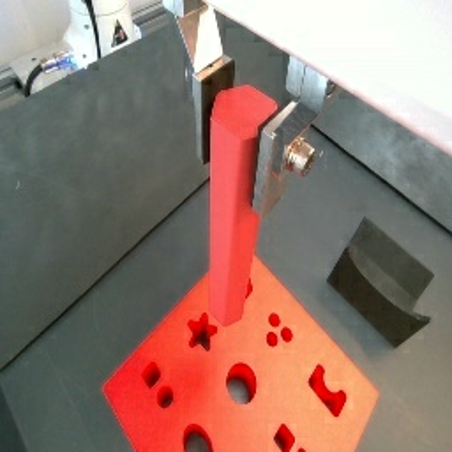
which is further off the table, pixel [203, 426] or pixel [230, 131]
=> pixel [230, 131]
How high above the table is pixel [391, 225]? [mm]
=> 0
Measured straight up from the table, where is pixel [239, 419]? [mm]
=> 49
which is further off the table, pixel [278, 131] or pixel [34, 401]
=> pixel [278, 131]
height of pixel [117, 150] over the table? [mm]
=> 89
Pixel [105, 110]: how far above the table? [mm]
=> 124
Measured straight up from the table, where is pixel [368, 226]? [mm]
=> 33
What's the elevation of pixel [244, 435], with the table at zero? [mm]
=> 49
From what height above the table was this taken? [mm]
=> 382
